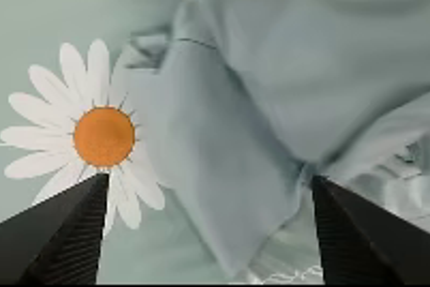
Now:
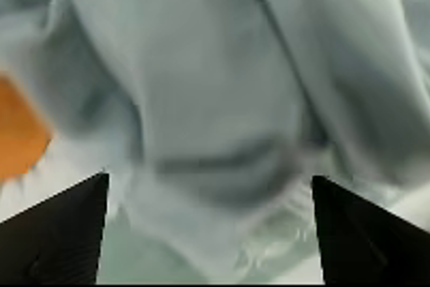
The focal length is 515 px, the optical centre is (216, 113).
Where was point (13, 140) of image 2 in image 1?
[108, 145]
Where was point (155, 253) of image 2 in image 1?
[182, 251]
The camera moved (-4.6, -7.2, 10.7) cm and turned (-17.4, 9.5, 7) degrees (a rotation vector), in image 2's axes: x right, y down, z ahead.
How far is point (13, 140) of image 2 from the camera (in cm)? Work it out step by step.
Same point in image 1: (108, 145)
Lens distortion: small
With the camera's turn undone = (108, 145) rotated by (17.4, -9.5, -7) degrees = (6, 3)
Parallax in y = 3 - 140 = -137 px
Pixels from centre = 3 - 113 = -110 px
Depth = (focal length × move down - pixels from centre × move ahead) / parallax = (515 × (-7.2) - (-110) × 10.7) / (-137) = (-3708 - (-1177)) / (-137) = -2531 / (-137) = 18.5 cm
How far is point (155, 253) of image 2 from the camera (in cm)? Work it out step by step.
Same point in image 1: (182, 251)
Lens distortion: small
With the camera's turn undone = (182, 251) rotated by (17.4, -9.5, -7) degrees = (104, 101)
Parallax in y = 101 - 253 = -152 px
Pixels from centre = 101 - 113 = -12 px
Depth = (focal length × move down - pixels from centre × move ahead) / parallax = (515 × (-7.2) - (-12) × 10.7) / (-152) = (-3708 - (-128.4)) / (-152) = -3579.6 / (-152) = 23.6 cm
